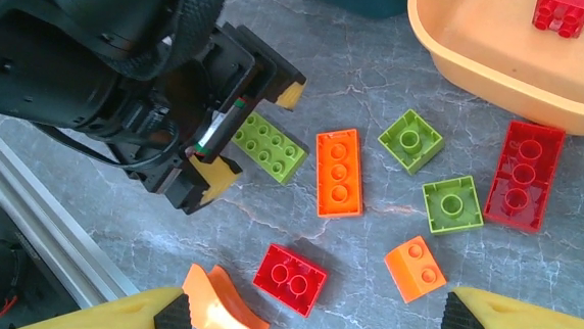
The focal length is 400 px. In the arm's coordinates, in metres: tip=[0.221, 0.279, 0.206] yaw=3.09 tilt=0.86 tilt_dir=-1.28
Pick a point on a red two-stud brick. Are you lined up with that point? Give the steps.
Red two-stud brick: at (288, 276)
Going straight down, the gripper lands at: (417, 299)
Error right in the picture ≈ -0.086 m
Error up in the picture ≈ 0.015 m
Picture right, in the arm's axes = (cos(yaw), sin(yaw)) = (cos(3.09), sin(3.09)) = (-0.999, 0.052)
Picture up, in the arm's axes = (-sin(yaw), cos(yaw)) = (-0.052, -0.999)
Move = error right * picture right + error up * picture up = -0.086 * (-0.999, 0.052) + 0.015 * (-0.052, -0.999) = (0.085, -0.019) m
Goal = tip + move = (0.221, 0.279) + (0.085, -0.019) = (0.306, 0.260) m
Distance to move = sqrt(0.085^2 + (-0.019)^2) = 0.087 m
Lined up (within 0.02 m)? 0.087 >= 0.02, so no
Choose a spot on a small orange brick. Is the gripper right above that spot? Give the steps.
Small orange brick: at (414, 268)
Going straight down, the gripper lands at: (417, 299)
Error right in the picture ≈ 0.001 m
Error up in the picture ≈ 0.018 m
Picture right, in the arm's axes = (cos(yaw), sin(yaw)) = (cos(3.09), sin(3.09)) = (-0.999, 0.052)
Picture up, in the arm's axes = (-sin(yaw), cos(yaw)) = (-0.052, -0.999)
Move = error right * picture right + error up * picture up = 0.001 * (-0.999, 0.052) + 0.018 * (-0.052, -0.999) = (-0.002, -0.018) m
Goal = tip + move = (0.221, 0.279) + (-0.002, -0.018) = (0.219, 0.261) m
Distance to move = sqrt((-0.002)^2 + (-0.018)^2) = 0.018 m
Lined up (within 0.02 m)? 0.018 < 0.02, so yes
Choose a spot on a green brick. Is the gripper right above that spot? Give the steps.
Green brick: at (410, 140)
Going straight down, the gripper lands at: (417, 299)
Error right in the picture ≈ 0.004 m
Error up in the picture ≈ 0.104 m
Picture right, in the arm's axes = (cos(yaw), sin(yaw)) = (cos(3.09), sin(3.09)) = (-0.999, 0.052)
Picture up, in the arm's axes = (-sin(yaw), cos(yaw)) = (-0.052, -0.999)
Move = error right * picture right + error up * picture up = 0.004 * (-0.999, 0.052) + 0.104 * (-0.052, -0.999) = (-0.009, -0.104) m
Goal = tip + move = (0.221, 0.279) + (-0.009, -0.104) = (0.212, 0.175) m
Distance to move = sqrt((-0.009)^2 + (-0.104)^2) = 0.104 m
Lined up (within 0.02 m)? 0.104 >= 0.02, so no
